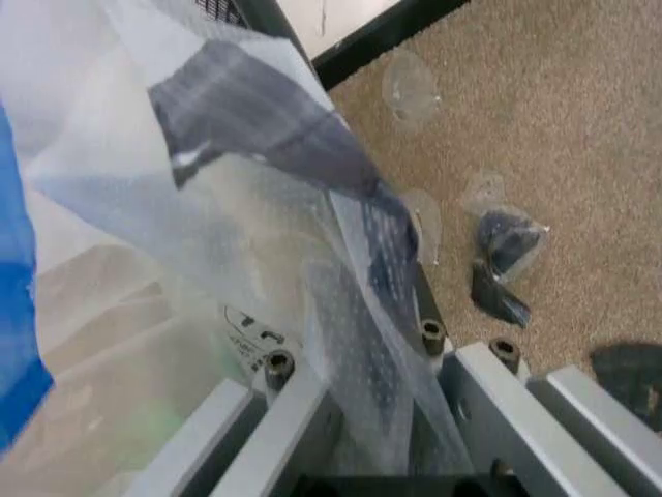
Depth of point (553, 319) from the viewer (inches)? 14.1
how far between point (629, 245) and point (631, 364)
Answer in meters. 0.091
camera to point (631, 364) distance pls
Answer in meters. 0.328
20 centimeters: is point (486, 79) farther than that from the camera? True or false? True.
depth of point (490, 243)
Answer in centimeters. 39.3
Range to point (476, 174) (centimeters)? 41.1
